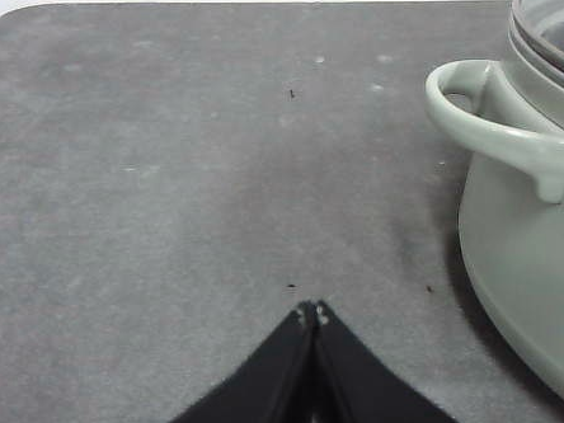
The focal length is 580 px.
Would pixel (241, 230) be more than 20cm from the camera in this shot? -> Yes
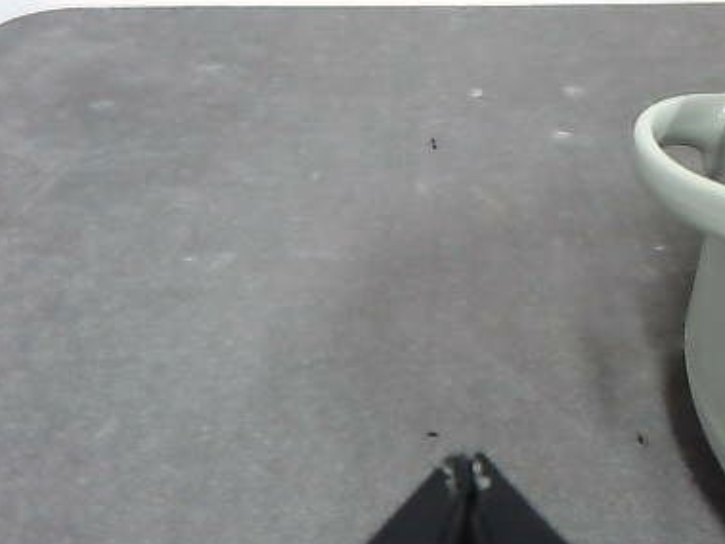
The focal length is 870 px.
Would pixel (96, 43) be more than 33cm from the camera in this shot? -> Yes
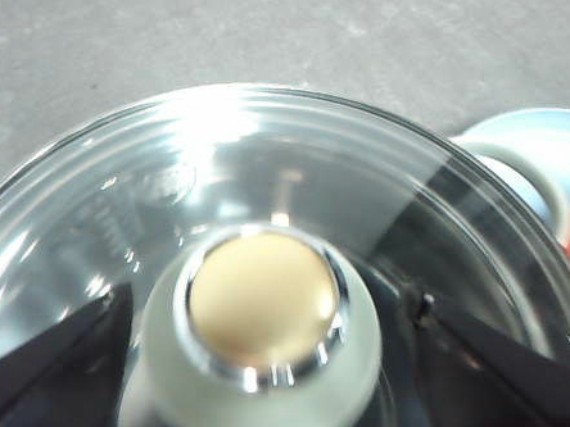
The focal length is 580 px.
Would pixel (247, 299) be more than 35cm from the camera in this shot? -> No
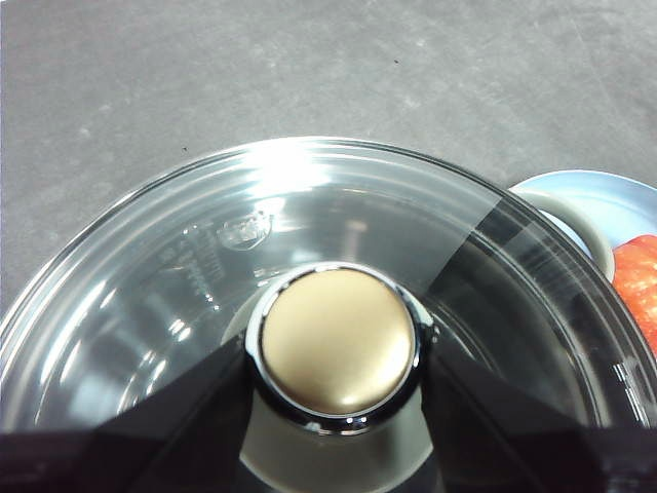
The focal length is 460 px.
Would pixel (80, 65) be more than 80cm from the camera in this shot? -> No
